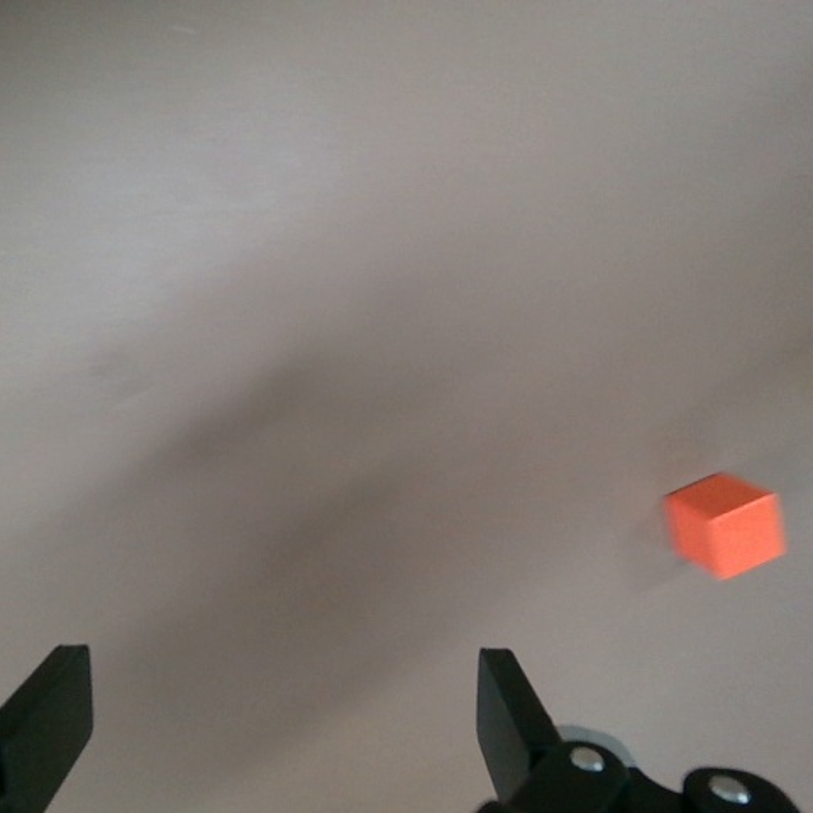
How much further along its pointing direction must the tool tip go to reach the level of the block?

Estimated 27.6 centimetres.

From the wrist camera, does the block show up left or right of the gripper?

Confirmed: right.

